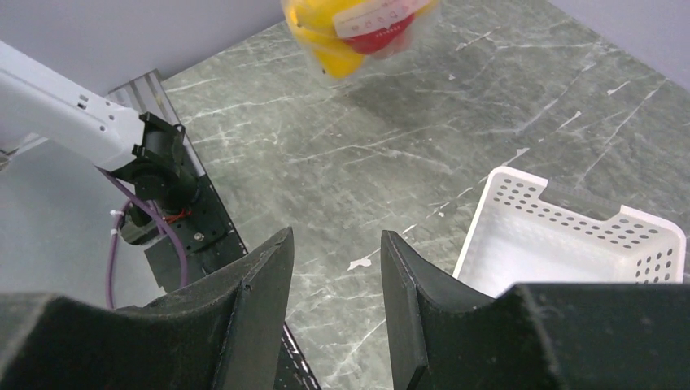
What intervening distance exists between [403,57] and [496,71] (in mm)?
164

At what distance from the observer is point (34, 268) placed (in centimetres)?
51.2

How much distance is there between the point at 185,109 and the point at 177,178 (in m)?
0.23

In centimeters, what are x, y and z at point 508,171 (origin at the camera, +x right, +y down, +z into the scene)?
(19.0, -2.7, 42.5)

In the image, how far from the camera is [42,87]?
32.7cm

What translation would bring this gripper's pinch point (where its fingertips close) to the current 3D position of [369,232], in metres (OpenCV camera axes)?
(0.031, 0.036, 0.345)

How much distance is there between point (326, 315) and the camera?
45.0cm

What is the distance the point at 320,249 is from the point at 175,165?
0.22 metres

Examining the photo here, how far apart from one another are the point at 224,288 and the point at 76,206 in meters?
0.62

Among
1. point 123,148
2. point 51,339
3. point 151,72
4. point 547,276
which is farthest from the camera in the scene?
point 151,72

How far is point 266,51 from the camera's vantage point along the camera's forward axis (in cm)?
67.7

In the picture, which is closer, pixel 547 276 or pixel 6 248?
pixel 547 276

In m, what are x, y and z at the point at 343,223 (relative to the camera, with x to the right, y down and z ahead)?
(-0.011, 0.043, 0.504)

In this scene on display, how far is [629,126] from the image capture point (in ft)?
1.75

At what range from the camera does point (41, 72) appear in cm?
33.2

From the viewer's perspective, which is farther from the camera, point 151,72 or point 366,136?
point 151,72

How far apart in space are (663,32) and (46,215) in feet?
3.31

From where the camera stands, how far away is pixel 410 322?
7.6 centimetres

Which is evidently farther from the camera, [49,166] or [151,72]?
[151,72]

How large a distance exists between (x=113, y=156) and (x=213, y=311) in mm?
412

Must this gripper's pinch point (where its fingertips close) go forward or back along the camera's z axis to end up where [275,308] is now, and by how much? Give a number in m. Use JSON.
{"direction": "back", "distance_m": 0.037}

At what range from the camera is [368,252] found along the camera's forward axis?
48.2cm

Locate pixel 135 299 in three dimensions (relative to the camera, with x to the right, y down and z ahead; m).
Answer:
(-0.295, 0.145, 0.478)

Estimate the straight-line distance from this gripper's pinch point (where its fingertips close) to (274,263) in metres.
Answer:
0.04

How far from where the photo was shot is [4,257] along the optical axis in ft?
1.73

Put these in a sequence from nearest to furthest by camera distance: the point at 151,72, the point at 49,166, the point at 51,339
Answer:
the point at 51,339
the point at 49,166
the point at 151,72

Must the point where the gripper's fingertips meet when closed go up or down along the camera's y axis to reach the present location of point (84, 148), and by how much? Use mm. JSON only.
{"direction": "up", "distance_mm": 67}
